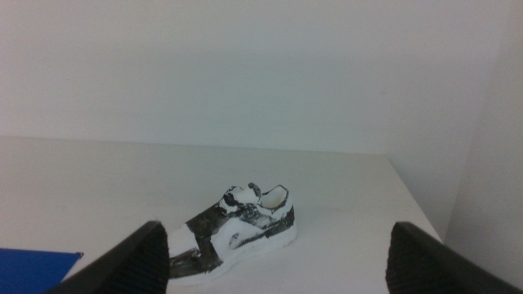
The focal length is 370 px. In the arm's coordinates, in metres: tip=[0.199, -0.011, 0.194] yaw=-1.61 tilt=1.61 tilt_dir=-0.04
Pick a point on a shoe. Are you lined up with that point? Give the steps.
Shoe: at (237, 226)
Where the gripper would land if it went straight down: below the image
Error right in the image ≈ -0.034 m
Error up in the image ≈ 0.217 m
Image right, in the arm's axes = (cos(yaw), sin(yaw)) = (cos(-1.61), sin(-1.61)) = (-0.039, -0.999)
Image up, in the arm's axes = (-sin(yaw), cos(yaw)) = (0.999, -0.039)
Move = error right × image right + error up × image up = -0.034 × (-0.039, -0.999) + 0.217 × (0.999, -0.039) = (0.218, 0.026) m
Goal = tip + move = (0.199, -0.011) + (0.218, 0.026) = (0.417, 0.015) m
Length of the move = √(0.218² + 0.026²) = 0.220 m
Lined up (within 0.02 m)? 0.220 ≥ 0.02, so no
